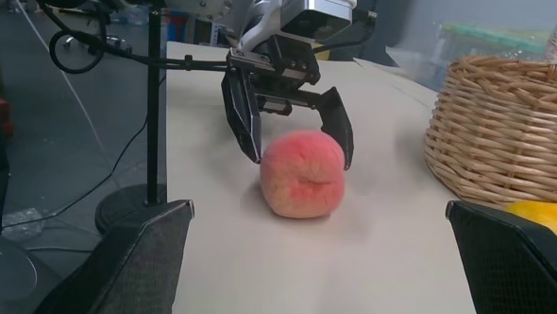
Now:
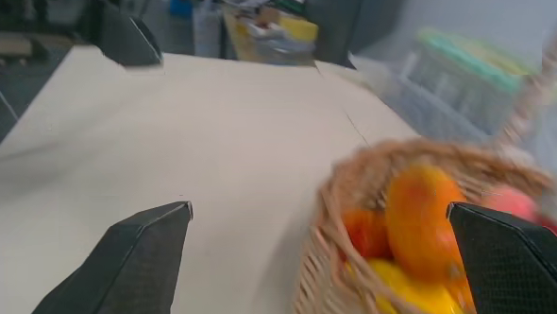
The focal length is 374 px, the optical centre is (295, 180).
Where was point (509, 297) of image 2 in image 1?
on the gripper
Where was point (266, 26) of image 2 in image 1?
hidden
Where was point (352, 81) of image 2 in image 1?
[387, 71]
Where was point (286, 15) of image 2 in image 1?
hidden
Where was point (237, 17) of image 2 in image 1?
hidden
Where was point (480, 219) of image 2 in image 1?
on the gripper
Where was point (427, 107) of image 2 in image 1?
hidden
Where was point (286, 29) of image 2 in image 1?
hidden
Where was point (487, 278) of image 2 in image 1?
on the gripper
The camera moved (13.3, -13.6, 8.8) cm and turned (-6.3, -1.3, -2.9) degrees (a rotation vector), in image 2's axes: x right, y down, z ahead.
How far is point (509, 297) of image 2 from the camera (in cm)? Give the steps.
Match in image 1: it moves with the camera, so can't triangulate
Depth ≈ 7.5 cm
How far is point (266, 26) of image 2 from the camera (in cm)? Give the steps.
Match in image 1: hidden, so can't triangulate
Depth ≈ 103.6 cm
